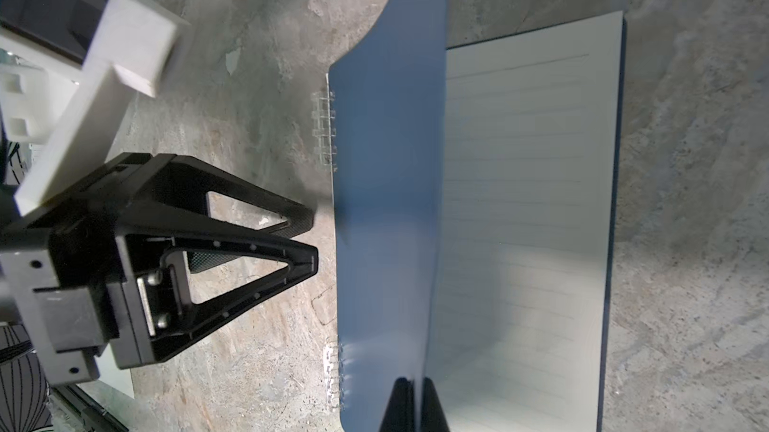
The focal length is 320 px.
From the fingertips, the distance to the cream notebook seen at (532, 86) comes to 5.1in.
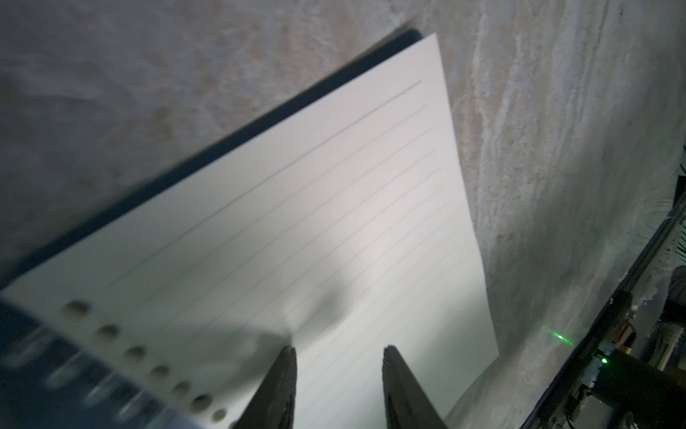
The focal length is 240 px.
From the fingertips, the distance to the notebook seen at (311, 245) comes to 1.7in.
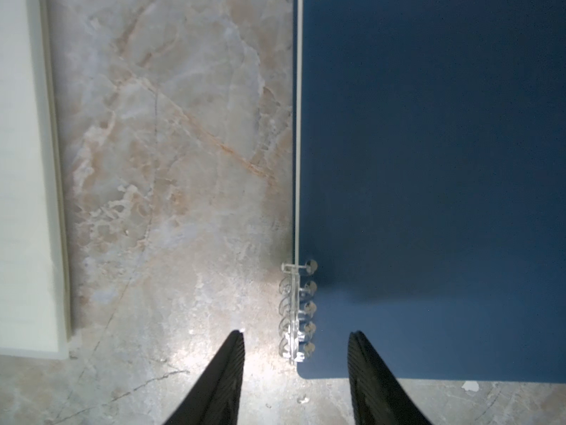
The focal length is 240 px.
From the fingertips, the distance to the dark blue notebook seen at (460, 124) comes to 4.4in.
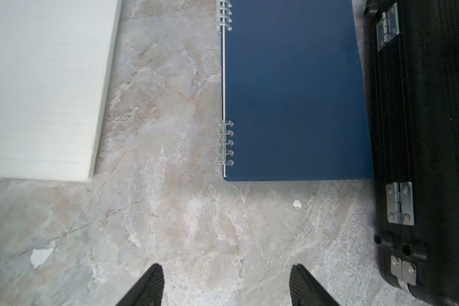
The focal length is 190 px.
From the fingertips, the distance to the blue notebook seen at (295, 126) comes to 6.5in.
